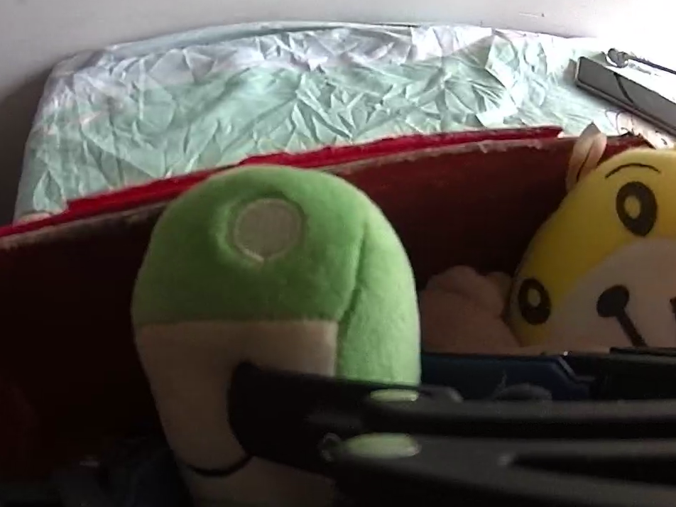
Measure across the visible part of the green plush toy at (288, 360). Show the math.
Actual size ≈ 6.1 cm
Endpoints: (156, 404), (417, 319)
Size in pixels = √((417 - 156)² + (404 - 319)²) = 274 px
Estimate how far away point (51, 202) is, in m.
0.32
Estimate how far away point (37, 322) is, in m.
0.16
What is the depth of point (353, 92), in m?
0.42
